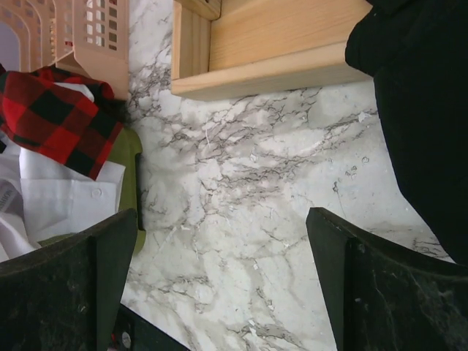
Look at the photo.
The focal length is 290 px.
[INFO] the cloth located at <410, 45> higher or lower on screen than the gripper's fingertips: higher
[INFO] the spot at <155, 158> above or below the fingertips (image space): above
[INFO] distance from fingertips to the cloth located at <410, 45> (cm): 14.0
